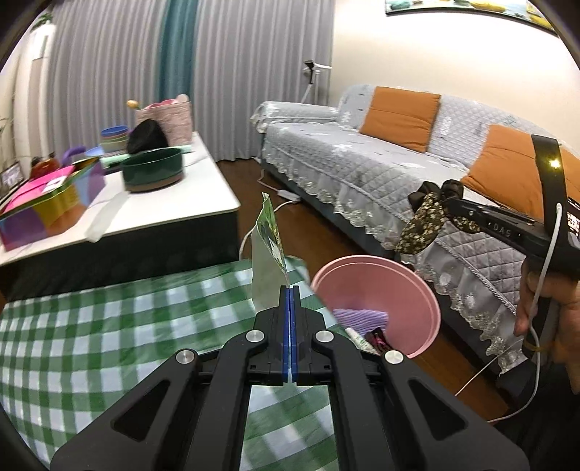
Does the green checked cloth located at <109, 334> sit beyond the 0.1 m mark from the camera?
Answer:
Yes
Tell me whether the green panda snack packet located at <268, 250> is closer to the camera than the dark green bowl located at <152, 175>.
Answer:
Yes
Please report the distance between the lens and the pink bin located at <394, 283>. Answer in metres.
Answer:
Approx. 0.448 m
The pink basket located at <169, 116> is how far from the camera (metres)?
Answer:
Approx. 0.623 m
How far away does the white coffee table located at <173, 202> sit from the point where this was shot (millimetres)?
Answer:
Approx. 320 mm
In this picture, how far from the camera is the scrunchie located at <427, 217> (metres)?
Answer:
Approx. 0.220 m
